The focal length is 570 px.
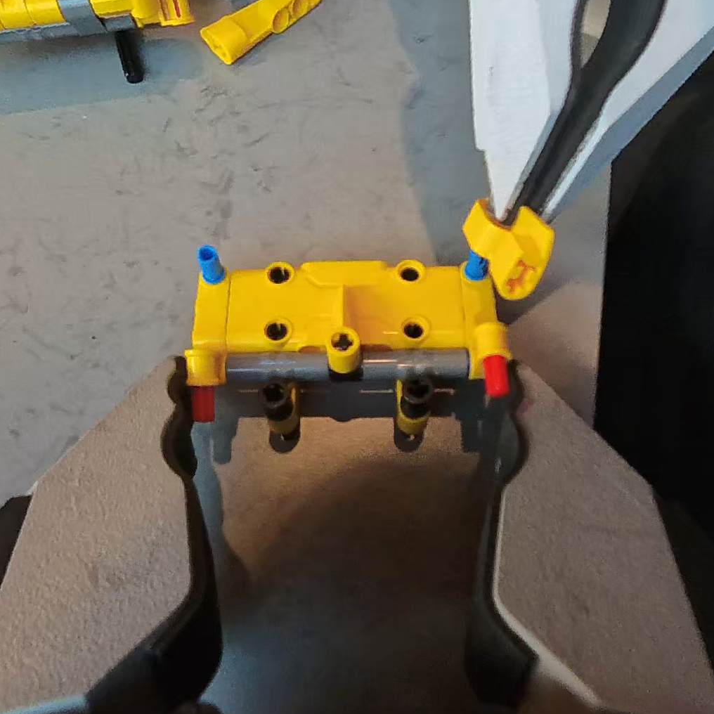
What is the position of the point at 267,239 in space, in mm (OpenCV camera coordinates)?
(-26, -32, 165)

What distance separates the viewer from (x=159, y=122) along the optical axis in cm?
17.6

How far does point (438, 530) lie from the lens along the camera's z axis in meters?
0.140

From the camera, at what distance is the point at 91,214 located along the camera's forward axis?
16.6cm

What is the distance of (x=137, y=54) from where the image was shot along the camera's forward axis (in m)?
0.183

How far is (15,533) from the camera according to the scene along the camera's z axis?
0.079m

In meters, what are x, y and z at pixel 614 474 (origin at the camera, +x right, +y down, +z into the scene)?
(0.043, 0.020, 0.093)

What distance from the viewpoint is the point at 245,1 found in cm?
19.0

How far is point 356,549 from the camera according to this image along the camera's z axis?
138 millimetres

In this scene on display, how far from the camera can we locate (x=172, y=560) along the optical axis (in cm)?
7.5

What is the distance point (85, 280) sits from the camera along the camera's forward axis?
0.160 m

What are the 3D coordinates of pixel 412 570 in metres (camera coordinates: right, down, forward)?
(0.014, 0.054, 0.137)
